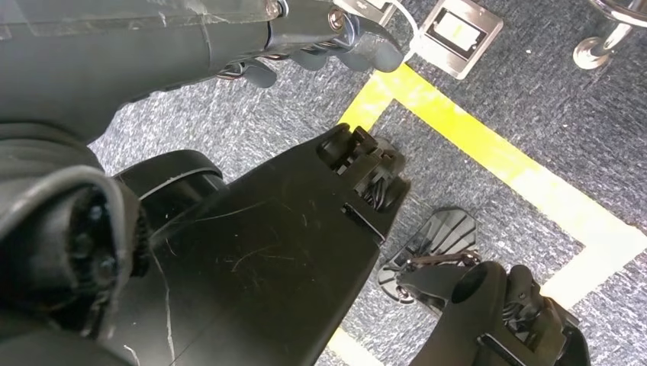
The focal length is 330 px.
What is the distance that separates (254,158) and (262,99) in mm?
135

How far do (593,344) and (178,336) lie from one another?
88.8 cm

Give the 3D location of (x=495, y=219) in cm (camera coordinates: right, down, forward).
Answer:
(35.7, 8.4, 68.7)

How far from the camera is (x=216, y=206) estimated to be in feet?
0.490

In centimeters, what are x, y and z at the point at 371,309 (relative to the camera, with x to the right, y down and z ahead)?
(10.9, 30.2, 76.2)

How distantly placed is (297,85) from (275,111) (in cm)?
7.8

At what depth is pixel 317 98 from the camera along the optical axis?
73.1 cm

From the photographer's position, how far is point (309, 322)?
0.140 meters

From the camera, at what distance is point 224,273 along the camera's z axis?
0.438ft

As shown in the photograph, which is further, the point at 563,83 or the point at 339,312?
the point at 563,83

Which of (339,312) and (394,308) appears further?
(394,308)

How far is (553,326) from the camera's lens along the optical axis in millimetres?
225

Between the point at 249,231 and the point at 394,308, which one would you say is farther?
the point at 394,308

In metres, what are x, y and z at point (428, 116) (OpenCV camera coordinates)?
(0.218, -0.134, 0.693)

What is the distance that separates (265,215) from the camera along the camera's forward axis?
0.159 m

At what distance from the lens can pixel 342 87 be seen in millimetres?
720

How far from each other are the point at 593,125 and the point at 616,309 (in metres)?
0.379

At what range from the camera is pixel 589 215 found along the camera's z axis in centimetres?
65.7

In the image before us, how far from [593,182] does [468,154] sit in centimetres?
24.6

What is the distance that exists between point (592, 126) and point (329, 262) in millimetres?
728

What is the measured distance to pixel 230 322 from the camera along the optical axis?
0.124 m
